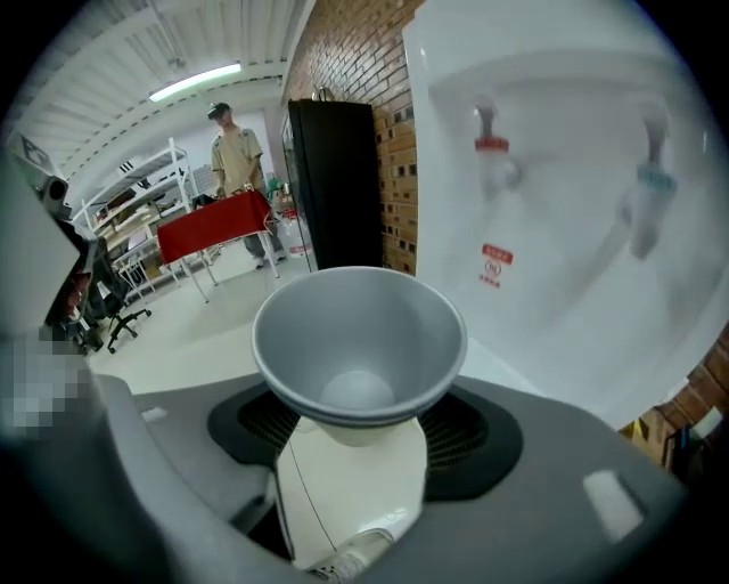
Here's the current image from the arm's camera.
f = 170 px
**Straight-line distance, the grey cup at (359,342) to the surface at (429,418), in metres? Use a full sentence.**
From the grey cup at (359,342) to the surface at (429,418) it is 0.057 m.

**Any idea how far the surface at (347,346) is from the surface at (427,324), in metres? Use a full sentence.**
From the surface at (347,346) to the surface at (427,324) it is 0.050 m.

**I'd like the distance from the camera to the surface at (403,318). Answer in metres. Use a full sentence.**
In this image, the depth of the surface at (403,318) is roughly 0.091 m.

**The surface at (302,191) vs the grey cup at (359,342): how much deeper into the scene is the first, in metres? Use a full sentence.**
Along the optical axis, the surface at (302,191) lies beyond the grey cup at (359,342) by 0.583 m.

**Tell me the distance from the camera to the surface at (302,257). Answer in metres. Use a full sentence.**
The distance from the camera to the surface at (302,257) is 1.399 m.

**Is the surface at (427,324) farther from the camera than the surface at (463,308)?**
No.

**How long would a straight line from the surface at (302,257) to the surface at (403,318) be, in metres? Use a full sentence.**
The distance from the surface at (302,257) to the surface at (403,318) is 1.432 m.

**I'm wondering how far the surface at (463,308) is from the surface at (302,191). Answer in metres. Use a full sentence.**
The surface at (302,191) and the surface at (463,308) sit about 0.770 m from each other.

